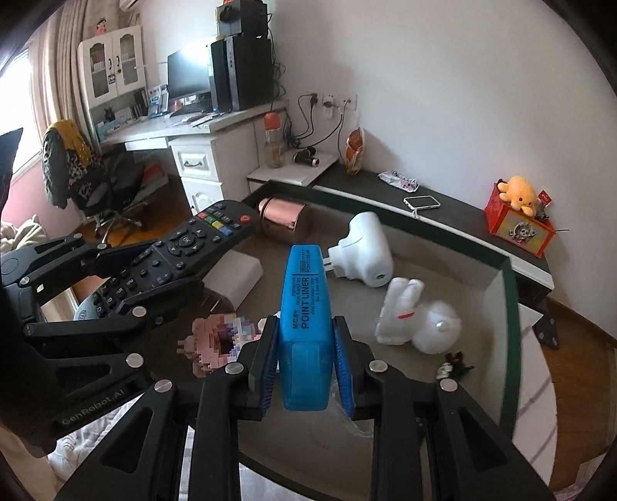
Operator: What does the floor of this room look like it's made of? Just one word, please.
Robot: Wood
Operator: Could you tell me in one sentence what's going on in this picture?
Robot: A black gripper holds a blue packet labelled as a pointliner over an open box of assorted small items, with a desk and computer in the room behind.
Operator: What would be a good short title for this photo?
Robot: Gripper over a box of odds and ends
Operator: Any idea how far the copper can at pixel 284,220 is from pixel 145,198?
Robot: 217.6 cm.
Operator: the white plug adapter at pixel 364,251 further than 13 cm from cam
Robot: Yes.
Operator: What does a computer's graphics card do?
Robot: It processes and produces the images that appear on the screen.
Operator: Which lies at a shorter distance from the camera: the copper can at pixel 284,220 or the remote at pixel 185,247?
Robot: The remote.
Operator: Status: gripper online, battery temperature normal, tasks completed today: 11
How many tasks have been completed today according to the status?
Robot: The status says 11 tasks have been completed today.
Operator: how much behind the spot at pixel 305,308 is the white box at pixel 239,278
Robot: 9.0 cm.
